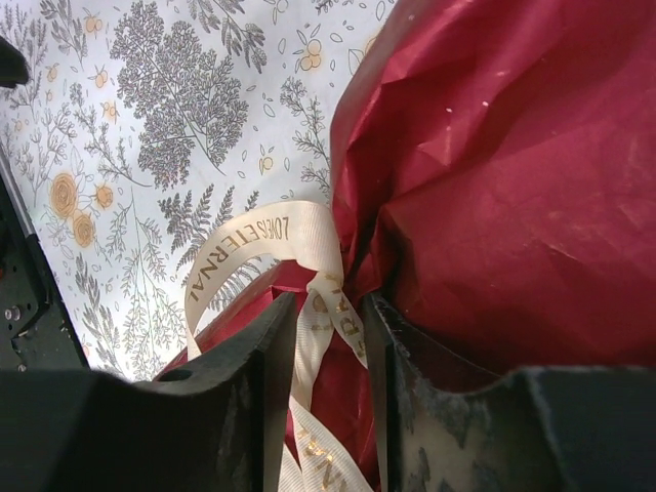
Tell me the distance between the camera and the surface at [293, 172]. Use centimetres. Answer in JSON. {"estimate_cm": 24.0}
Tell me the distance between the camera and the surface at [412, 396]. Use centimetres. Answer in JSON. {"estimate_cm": 6.0}
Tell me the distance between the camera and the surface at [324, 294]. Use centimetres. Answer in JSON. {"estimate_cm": 14.4}
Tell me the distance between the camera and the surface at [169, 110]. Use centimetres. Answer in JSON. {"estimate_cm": 28.4}
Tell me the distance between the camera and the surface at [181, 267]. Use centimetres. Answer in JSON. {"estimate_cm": 28.4}
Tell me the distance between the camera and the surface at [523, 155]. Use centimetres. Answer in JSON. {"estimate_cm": 7.6}
